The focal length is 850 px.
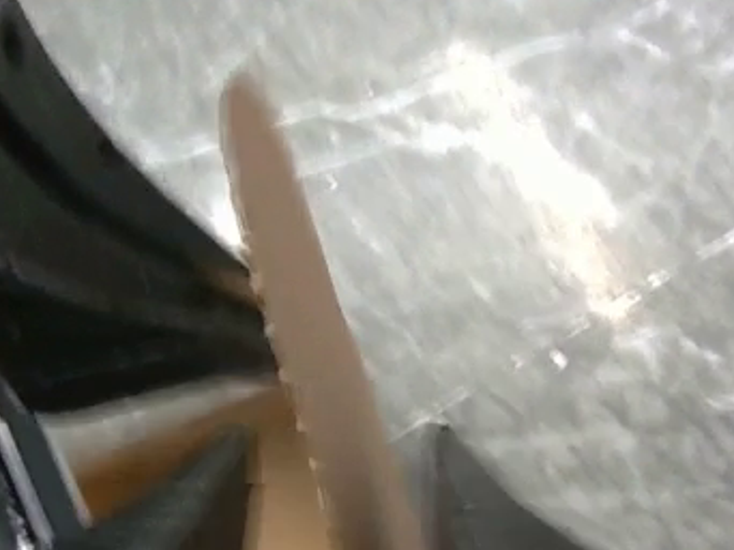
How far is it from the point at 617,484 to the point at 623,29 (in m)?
0.211

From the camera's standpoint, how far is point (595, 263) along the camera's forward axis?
38.7cm

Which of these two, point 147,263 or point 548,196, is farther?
point 548,196

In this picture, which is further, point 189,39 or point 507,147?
point 189,39

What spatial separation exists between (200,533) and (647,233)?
31.4cm

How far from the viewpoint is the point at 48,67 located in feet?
0.570

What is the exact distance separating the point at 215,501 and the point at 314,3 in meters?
0.373

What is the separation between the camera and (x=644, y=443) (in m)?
0.367

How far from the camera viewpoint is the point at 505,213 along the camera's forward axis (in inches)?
15.89

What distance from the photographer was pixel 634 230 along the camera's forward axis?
0.385 meters

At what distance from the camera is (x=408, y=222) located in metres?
0.416

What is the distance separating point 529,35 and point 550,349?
0.152 metres

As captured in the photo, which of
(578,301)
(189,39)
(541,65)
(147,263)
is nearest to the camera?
(147,263)

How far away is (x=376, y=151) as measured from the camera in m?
0.427

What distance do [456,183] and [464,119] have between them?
3.2cm

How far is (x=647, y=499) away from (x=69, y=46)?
1.291 ft

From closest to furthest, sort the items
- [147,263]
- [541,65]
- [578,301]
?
[147,263]
[578,301]
[541,65]

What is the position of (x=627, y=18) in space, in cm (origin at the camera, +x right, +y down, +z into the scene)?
(12.2, -12.0, 40.4)

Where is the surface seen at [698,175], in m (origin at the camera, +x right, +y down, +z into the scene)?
(0.149, -0.045, 0.382)

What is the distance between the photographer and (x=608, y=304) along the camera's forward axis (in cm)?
38.2

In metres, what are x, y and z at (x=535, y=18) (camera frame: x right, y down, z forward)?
(0.081, -0.123, 0.417)

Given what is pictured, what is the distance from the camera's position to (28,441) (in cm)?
45.5
